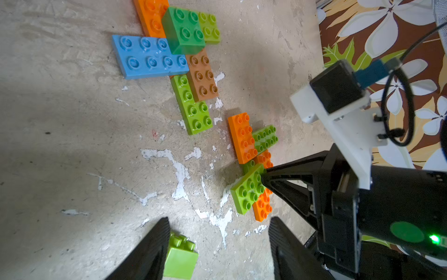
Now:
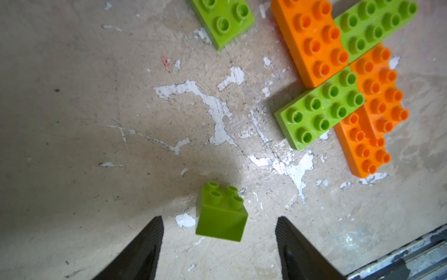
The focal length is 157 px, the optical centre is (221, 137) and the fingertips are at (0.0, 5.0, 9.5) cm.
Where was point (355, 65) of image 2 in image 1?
[259, 157]
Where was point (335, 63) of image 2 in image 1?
[252, 154]
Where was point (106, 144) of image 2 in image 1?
[78, 191]
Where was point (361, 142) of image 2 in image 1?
[260, 199]
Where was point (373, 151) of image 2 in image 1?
[265, 204]
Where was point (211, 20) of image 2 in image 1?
[192, 120]
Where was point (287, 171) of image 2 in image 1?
[217, 223]
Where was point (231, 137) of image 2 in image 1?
[187, 194]
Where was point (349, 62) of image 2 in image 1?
[256, 155]
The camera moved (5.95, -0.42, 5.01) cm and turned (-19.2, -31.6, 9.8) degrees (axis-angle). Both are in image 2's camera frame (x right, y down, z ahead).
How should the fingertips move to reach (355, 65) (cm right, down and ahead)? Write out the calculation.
In image 1: (259, 157)
Lens distortion: small, but non-square pixels can throw off triangulation
Depth by eye ≈ 11.9 cm
Right of the camera ≈ 10.2 cm
Down from the camera ≈ -5.1 cm
From the fingertips = (right, down, depth) - fingertips = (10.2, -5.1, 11.9) - (0.0, 5.0, 9.5) = (10.2, -10.1, 2.4) cm
Is that point where the fingertips would close? no
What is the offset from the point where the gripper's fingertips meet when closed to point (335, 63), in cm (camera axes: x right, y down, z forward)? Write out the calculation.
In image 1: (252, 154)
Lens distortion: small, but non-square pixels can throw off triangulation
Depth by eye ≈ 11.4 cm
Right of the camera ≈ 8.3 cm
Down from the camera ≈ -5.0 cm
From the fingertips = (right, down, depth) - fingertips = (8.3, -5.0, 11.4) - (0.0, 5.0, 9.5) = (8.3, -10.0, 1.9) cm
Is that point where the fingertips would close? no
